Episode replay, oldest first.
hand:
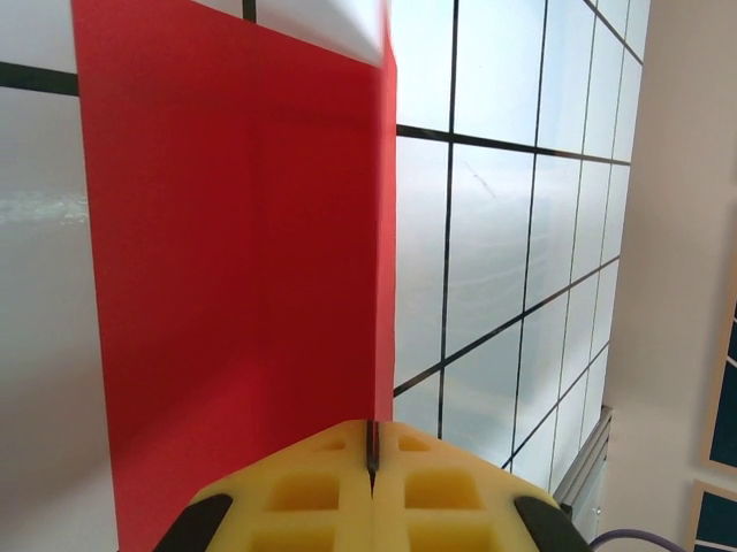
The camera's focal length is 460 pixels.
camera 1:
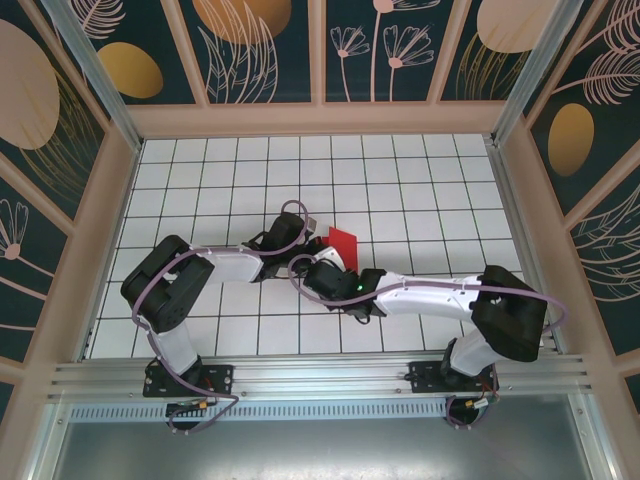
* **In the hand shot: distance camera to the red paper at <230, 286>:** 0.11 m
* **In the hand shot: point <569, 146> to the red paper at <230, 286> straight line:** 0.28 m
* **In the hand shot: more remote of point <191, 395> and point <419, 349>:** Point <419, 349>
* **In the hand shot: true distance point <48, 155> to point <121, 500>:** 0.07 m
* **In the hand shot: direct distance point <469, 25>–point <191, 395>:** 0.18 m
